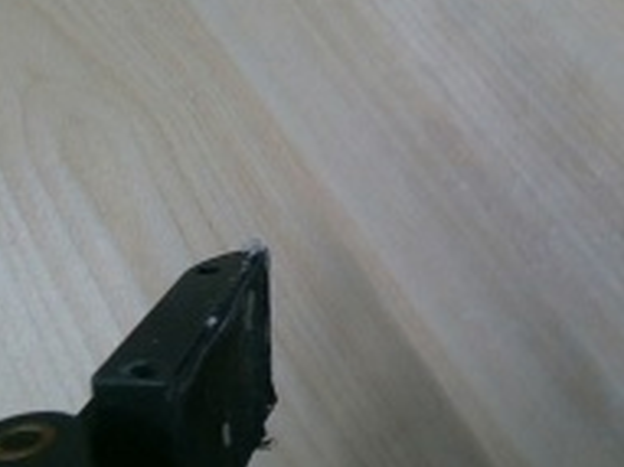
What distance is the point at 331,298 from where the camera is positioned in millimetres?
133

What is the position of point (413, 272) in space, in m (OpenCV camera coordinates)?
(0.019, 0.007, 0.132)

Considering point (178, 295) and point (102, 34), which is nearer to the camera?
point (178, 295)

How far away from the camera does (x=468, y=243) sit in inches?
5.21

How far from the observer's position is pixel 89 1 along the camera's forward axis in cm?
16.4

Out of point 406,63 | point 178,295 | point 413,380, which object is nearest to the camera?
point 178,295

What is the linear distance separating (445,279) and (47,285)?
7.6 centimetres

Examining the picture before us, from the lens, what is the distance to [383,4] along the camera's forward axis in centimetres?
15.2

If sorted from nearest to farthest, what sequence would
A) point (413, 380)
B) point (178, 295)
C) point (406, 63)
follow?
point (178, 295), point (413, 380), point (406, 63)

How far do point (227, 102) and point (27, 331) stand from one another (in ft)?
0.192

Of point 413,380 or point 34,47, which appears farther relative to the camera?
point 34,47

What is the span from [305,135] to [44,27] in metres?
0.065

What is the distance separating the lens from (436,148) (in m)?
0.140

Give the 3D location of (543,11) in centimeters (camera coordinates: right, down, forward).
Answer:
(4.9, -4.7, 14.6)

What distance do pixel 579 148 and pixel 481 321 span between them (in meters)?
0.040

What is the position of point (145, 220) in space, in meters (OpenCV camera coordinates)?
(-0.032, -0.003, 0.145)

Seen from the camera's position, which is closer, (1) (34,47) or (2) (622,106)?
(2) (622,106)

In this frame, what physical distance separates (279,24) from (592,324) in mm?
90

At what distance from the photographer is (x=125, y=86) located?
0.155 m

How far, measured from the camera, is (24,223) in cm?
14.9

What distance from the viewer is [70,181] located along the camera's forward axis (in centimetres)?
15.0

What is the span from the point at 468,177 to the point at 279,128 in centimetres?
4.0

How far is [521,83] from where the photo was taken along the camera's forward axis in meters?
0.141
